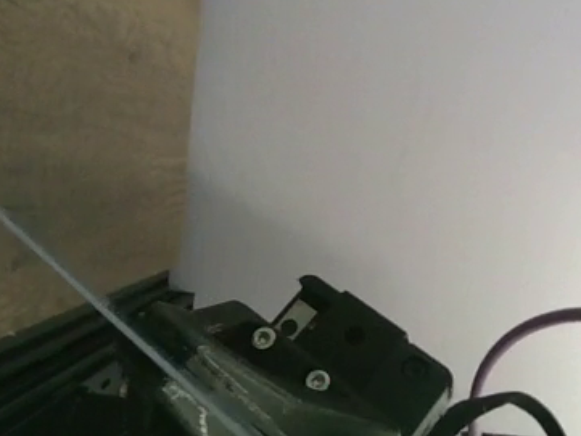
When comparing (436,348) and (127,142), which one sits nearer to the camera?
(127,142)

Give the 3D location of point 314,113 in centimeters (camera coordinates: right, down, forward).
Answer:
(2.9, -11.9, 73.0)

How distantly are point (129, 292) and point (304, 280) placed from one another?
15.84 inches

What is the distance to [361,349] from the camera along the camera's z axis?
0.660 feet

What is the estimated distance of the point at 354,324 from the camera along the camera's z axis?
20.7 centimetres

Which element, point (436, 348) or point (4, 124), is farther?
point (436, 348)

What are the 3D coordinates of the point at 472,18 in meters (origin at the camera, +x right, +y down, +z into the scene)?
(0.202, -0.221, 0.697)

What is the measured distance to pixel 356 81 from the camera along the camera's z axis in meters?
0.722

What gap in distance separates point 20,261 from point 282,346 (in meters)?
0.276

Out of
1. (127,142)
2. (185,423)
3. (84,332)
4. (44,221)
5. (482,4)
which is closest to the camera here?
(185,423)

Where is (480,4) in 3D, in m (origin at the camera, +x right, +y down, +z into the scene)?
(0.210, -0.237, 0.695)

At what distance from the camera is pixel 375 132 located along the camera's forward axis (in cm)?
72.0

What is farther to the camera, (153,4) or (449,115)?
(449,115)

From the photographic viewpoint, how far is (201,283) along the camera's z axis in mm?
765

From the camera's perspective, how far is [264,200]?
745 millimetres

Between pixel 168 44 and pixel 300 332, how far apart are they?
46.3 centimetres

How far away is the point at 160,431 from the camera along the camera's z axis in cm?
16.9

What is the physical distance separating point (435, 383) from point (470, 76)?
1.908 ft

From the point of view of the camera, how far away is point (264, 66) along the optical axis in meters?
0.735

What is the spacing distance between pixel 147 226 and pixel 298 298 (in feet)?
1.357

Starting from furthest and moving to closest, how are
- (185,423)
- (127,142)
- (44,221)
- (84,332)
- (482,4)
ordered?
(482,4), (127,142), (84,332), (44,221), (185,423)

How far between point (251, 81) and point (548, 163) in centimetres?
34.7

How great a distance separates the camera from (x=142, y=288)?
2.036 feet
